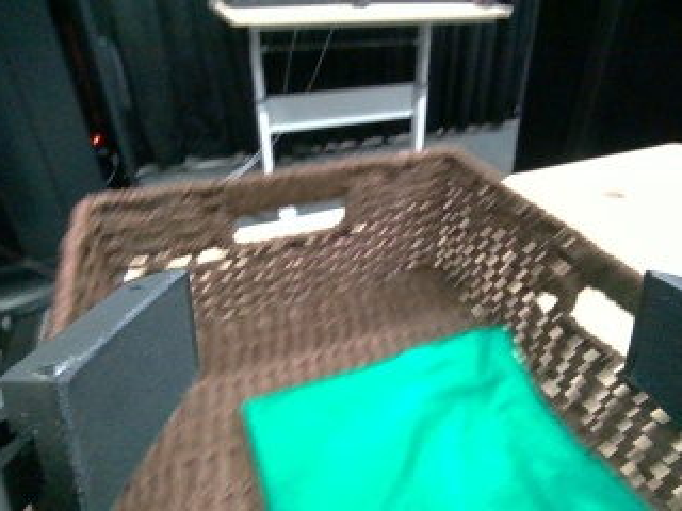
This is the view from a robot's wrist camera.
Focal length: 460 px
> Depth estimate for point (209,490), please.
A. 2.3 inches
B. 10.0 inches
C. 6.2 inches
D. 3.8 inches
B. 10.0 inches
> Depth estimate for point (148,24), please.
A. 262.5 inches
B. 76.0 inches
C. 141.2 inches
B. 76.0 inches
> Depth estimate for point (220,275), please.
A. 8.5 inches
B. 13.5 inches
B. 13.5 inches
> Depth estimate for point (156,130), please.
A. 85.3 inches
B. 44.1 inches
A. 85.3 inches
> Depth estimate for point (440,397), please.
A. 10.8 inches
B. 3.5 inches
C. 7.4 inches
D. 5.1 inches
A. 10.8 inches
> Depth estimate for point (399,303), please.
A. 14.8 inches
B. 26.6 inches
A. 14.8 inches
